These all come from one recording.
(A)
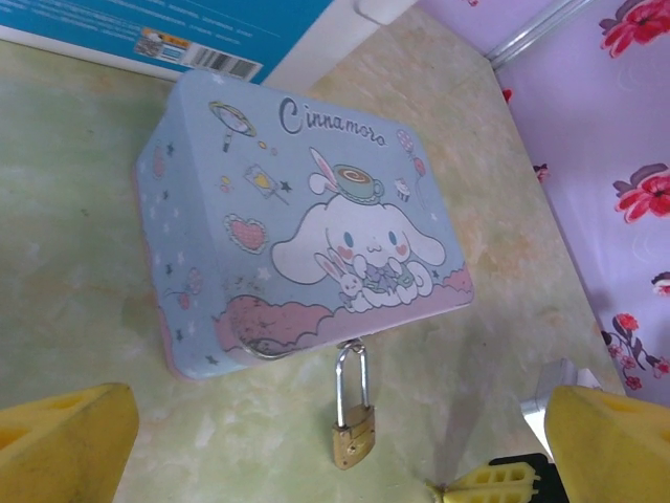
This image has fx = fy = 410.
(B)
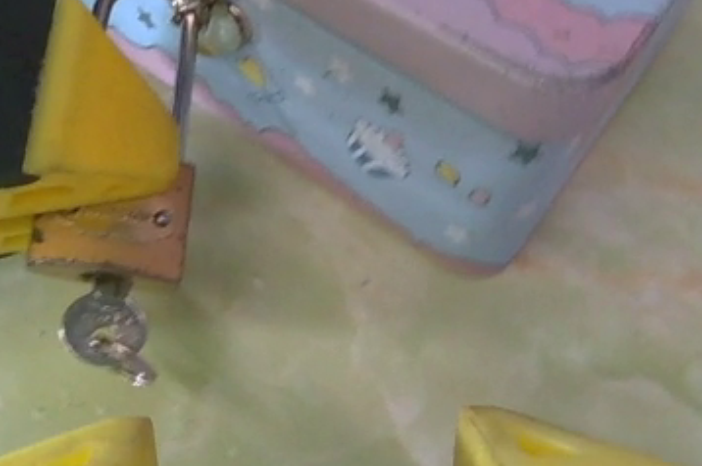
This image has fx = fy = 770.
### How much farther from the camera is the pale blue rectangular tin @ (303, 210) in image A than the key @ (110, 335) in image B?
4.4 cm

